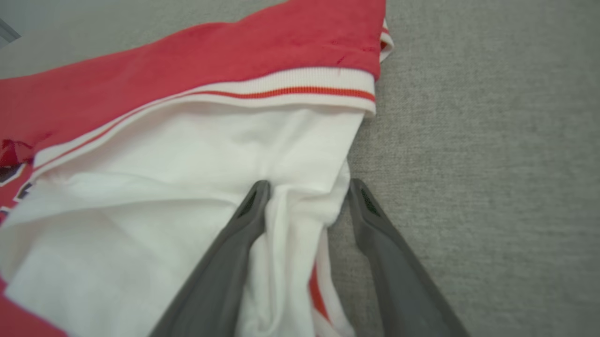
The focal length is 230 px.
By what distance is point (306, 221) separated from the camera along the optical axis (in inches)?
3.55

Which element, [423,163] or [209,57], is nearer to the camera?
[423,163]

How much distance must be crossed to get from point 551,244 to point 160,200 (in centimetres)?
15.1

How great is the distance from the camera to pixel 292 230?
0.088m

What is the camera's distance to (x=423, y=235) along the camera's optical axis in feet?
0.267

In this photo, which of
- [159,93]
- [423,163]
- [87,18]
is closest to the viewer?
[423,163]

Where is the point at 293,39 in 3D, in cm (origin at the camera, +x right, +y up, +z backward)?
(-0.3, 6.3, -11.2)

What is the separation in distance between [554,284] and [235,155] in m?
0.124

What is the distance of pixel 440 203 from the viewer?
8.4cm

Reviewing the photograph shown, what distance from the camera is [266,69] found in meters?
0.108

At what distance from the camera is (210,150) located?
0.113m

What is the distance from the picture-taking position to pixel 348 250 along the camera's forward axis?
0.086 metres

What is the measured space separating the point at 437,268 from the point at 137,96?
16.3cm

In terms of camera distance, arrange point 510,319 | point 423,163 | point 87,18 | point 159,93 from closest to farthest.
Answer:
1. point 510,319
2. point 423,163
3. point 159,93
4. point 87,18

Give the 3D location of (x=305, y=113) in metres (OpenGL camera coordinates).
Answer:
(0.003, 0.024, -0.102)

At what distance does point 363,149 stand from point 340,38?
5.3 cm

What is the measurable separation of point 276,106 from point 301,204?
0.045 meters

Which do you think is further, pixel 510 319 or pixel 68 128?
pixel 68 128

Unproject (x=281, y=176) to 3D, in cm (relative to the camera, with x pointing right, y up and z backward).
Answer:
(-0.8, -0.4, -10.0)

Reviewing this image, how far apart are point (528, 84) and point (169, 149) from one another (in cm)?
16.9

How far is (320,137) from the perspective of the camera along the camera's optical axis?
0.329ft

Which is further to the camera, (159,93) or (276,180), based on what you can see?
(159,93)

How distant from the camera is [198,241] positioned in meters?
0.099
